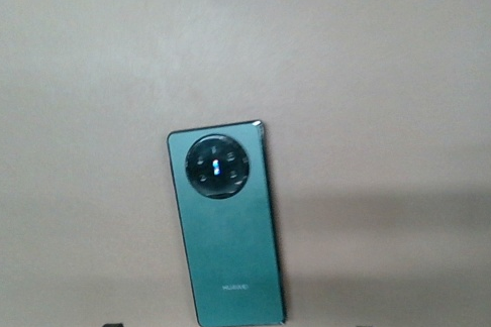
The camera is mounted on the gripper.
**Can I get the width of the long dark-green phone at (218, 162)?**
around 2.8 in

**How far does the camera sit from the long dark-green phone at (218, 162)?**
around 11.4 in

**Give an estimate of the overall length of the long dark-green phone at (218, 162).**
around 6.2 in

